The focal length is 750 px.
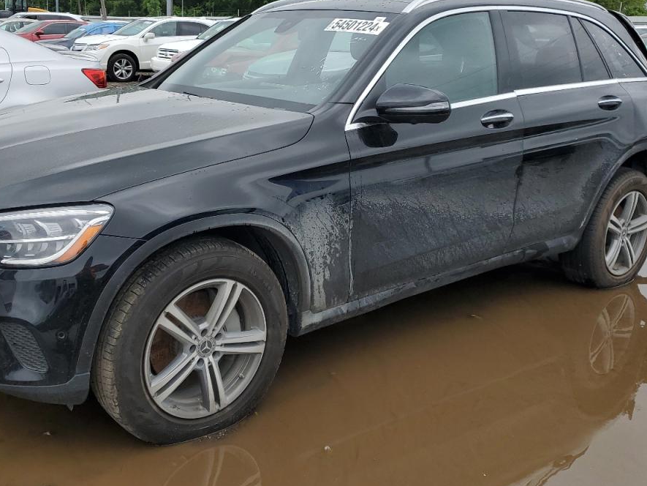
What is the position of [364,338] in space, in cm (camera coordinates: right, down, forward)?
(21, 50, 400)

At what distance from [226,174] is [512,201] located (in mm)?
1759

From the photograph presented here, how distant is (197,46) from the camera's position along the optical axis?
444 centimetres

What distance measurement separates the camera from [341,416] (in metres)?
3.22

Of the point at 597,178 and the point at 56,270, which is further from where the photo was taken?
the point at 597,178

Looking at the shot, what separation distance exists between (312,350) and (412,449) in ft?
3.10

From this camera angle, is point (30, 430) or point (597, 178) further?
point (597, 178)

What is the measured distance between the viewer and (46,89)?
20.5 ft

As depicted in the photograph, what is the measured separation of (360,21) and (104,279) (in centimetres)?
191

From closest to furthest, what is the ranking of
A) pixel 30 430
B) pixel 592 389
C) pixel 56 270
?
pixel 56 270 < pixel 30 430 < pixel 592 389

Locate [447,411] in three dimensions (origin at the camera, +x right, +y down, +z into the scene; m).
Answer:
(0.53, 0.73, 3.31)

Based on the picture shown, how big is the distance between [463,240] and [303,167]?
1.10 m

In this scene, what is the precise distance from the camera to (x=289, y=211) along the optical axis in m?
2.99

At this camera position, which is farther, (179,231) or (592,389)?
(592,389)

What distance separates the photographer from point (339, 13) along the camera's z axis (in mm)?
3829

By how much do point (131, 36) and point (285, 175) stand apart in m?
16.2

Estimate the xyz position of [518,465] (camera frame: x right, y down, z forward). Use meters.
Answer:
(0.74, 0.85, 2.97)

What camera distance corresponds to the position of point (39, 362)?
8.26 feet

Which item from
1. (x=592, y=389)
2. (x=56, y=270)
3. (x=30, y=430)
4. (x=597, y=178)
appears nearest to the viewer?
(x=56, y=270)

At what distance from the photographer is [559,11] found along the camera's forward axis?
4334mm

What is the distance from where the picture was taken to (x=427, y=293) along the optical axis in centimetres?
469

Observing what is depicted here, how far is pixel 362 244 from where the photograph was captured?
3.29m

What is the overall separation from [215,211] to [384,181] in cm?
90
